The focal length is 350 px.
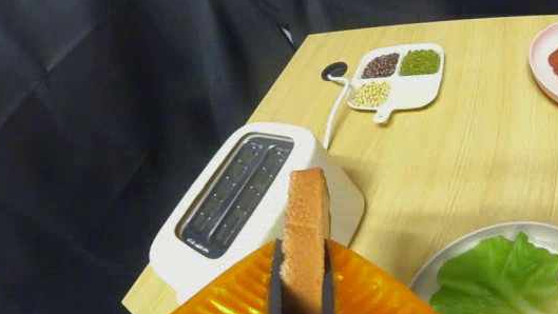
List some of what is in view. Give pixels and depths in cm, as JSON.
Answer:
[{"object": "orange ridged tray", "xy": [250, 305], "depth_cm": 10.0}, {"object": "wooden table", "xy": [515, 153], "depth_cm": 35.6}, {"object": "white toaster", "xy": [250, 205], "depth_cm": 29.8}, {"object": "leafy greens", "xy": [506, 288], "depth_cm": 24.9}]

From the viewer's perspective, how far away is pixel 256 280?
0.12m

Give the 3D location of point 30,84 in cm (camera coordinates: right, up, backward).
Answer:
(-59.3, 16.3, -64.9)

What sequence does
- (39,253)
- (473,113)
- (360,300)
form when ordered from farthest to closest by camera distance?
(39,253), (473,113), (360,300)

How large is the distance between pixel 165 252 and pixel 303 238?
0.22 m

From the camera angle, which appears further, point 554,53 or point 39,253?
point 39,253

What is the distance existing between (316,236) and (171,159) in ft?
2.91

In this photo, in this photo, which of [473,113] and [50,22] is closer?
[473,113]

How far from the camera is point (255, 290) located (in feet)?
0.36

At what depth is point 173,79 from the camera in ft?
3.03

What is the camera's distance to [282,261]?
0.13 m

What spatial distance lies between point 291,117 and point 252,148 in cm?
29.5

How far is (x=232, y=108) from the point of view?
3.373 ft

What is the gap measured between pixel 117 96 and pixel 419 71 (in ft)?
2.34

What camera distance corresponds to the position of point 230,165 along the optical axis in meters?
0.35

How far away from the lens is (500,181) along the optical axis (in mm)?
349

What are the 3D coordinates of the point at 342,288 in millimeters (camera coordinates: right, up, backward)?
(20, -52, -109)

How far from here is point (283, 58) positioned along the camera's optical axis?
1050 mm
